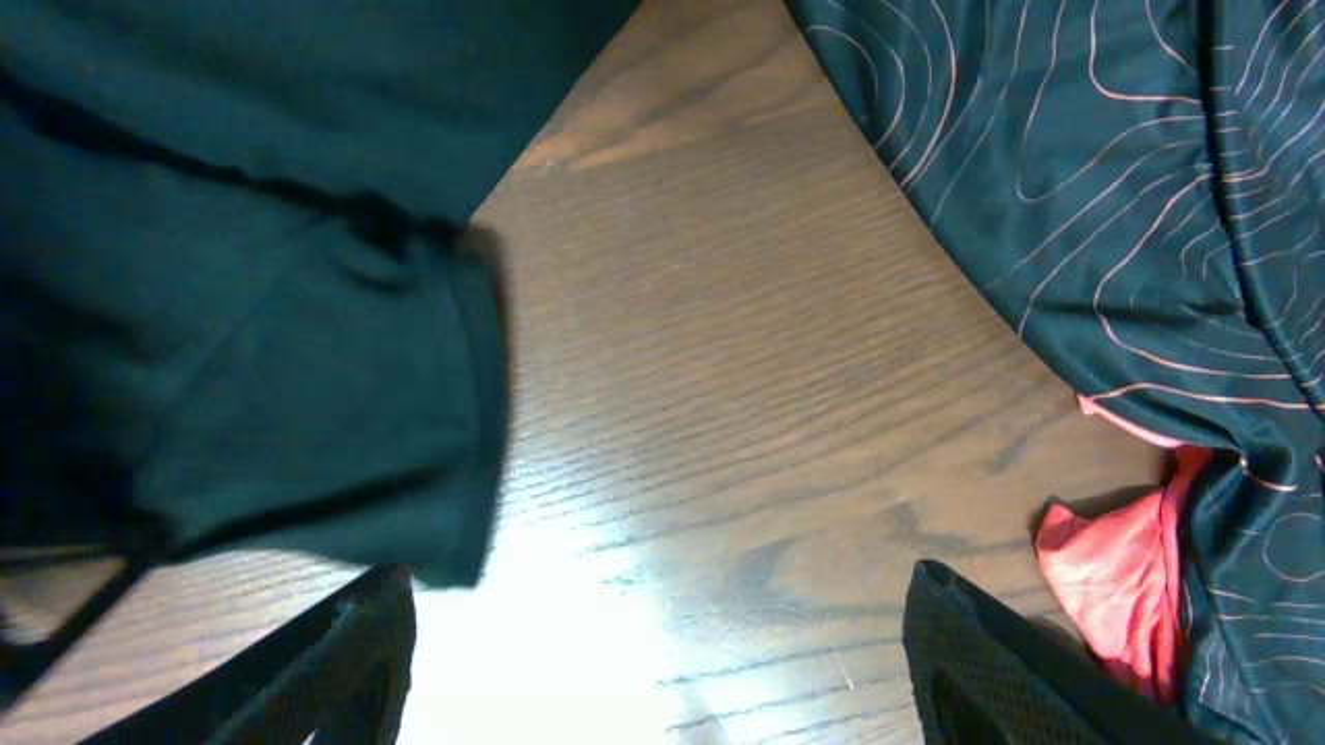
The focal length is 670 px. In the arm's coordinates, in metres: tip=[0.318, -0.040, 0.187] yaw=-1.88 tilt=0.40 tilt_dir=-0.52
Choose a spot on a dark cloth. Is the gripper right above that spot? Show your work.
Dark cloth: at (1092, 131)
Where the gripper would land: (618, 433)
Gap right in the picture ≈ 0.194 m
Gap up in the picture ≈ 0.127 m
Picture right, in the arm's axes = (cos(yaw), sin(yaw)) = (cos(-1.88), sin(-1.88)) = (-0.304, -0.953)
Picture up, in the arm's axes = (-sin(yaw), cos(yaw)) = (0.953, -0.304)
Move = gap right × picture right + gap up × picture up = 0.194 × (-0.304, -0.953) + 0.127 × (0.953, -0.304) = (0.062, -0.223) m
New position = tip + move = (0.318, -0.040) + (0.062, -0.223) = (0.380, -0.263) m
Distance to move = √(0.062² + (-0.223)²) = 0.231 m
Lined up (within 0.02 m)? 0.231 ≥ 0.02, so no
